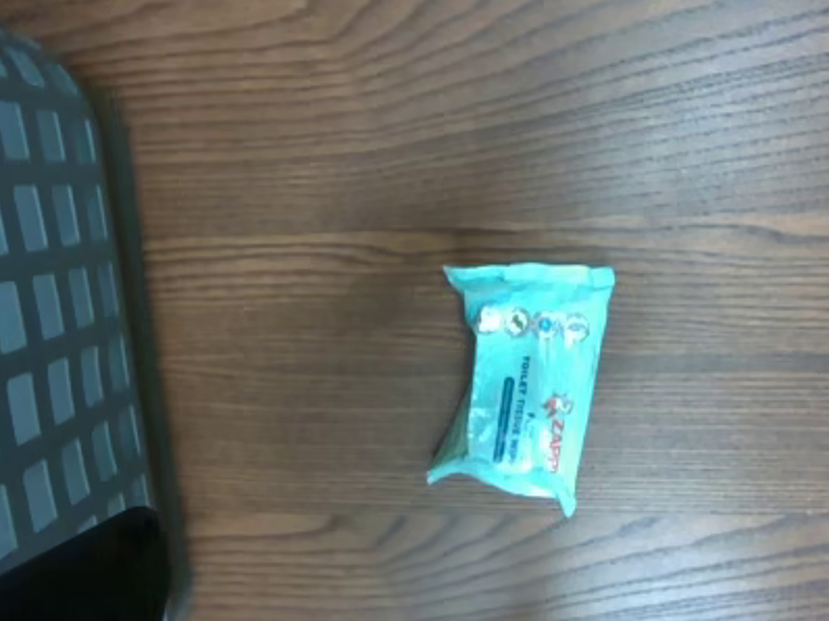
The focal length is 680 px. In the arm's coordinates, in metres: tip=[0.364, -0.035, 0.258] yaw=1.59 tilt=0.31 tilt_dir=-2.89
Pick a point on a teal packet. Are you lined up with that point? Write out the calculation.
Teal packet: pixel (536, 305)
Spot straight below the gripper: (549, 297)
Offset right in the image ~ -0.006 m
Offset up in the image ~ -0.004 m
Image right, in the arm's axes = (cos(yaw), sin(yaw)) = (cos(1.59), sin(1.59)) = (-0.019, 1.000)
Image up, in the arm's axes = (-sin(yaw), cos(yaw)) = (-1.000, -0.019)
Move = offset right * image right + offset up * image up = -0.006 * (-0.019, 1.000) + (-0.004) * (-1.000, -0.019) = (0.004, -0.006) m
Goal = tip + move = (0.364, -0.035) + (0.004, -0.006) = (0.368, -0.041) m
Distance to move = sqrt(0.004**2 + (-0.006)**2) = 0.007 m
Lined up (within 0.02 m)? 0.007 < 0.02, so yes
